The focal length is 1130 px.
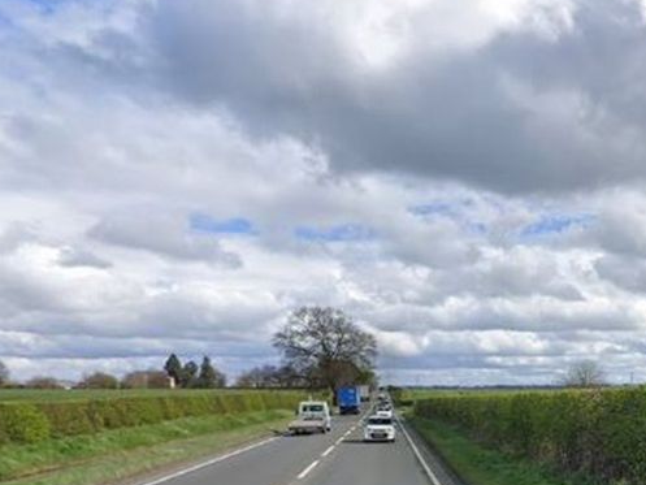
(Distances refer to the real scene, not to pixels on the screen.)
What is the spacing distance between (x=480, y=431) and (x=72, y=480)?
85.1 ft

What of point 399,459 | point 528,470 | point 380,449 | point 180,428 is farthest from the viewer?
point 180,428

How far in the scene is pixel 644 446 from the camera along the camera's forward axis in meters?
18.6

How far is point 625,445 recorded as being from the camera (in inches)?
792

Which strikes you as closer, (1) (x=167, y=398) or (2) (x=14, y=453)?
(2) (x=14, y=453)

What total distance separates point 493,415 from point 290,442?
14.4 meters

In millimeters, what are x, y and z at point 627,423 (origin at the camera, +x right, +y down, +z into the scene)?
(5423, 3225, 20164)

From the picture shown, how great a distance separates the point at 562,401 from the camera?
91.1 ft

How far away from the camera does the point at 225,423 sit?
243ft

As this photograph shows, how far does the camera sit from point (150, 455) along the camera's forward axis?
130 feet

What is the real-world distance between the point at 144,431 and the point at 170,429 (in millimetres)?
3922

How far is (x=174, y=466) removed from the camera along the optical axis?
36.6 meters

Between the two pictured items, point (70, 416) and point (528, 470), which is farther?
point (70, 416)

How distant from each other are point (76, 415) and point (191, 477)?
1745cm

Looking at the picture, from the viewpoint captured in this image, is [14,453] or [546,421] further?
[14,453]

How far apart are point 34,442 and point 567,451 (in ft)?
66.3

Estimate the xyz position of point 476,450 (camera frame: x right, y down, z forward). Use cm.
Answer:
(560, 761, 4127)

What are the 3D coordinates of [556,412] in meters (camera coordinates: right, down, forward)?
(5.79, 4.22, 27.99)

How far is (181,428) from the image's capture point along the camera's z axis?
59585 millimetres

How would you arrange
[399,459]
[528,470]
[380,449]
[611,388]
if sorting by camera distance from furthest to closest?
[380,449] → [399,459] → [528,470] → [611,388]

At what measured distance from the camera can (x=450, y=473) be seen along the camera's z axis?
3407 centimetres

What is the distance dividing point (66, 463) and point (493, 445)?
16256 mm

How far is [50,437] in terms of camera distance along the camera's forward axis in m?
41.7
